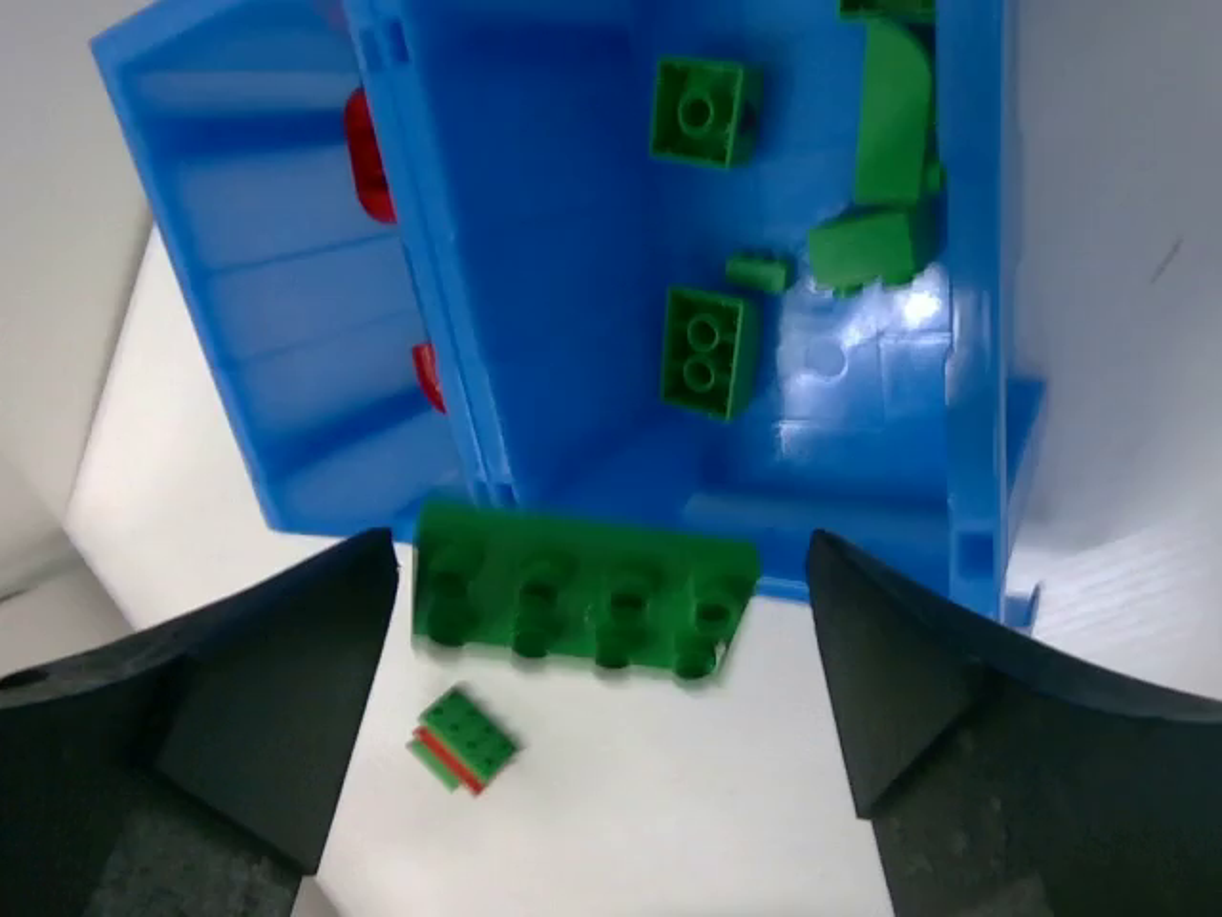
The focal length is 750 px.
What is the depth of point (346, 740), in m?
0.125
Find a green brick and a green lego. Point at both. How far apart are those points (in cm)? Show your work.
Green brick: pixel (711, 344), depth ≈ 28.5 cm
Green lego: pixel (707, 100), depth ≈ 24.5 cm
Gap across the image ≈ 7.5 cm
Depth gap = 28.5 - 24.5 = 4.0 cm
Total distance = sqrt(gap across the image^2 + depth gap^2) = sqrt(7.5^2 + 4.0^2) = 8.5 cm
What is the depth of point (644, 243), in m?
0.283
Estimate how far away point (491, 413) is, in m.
0.230
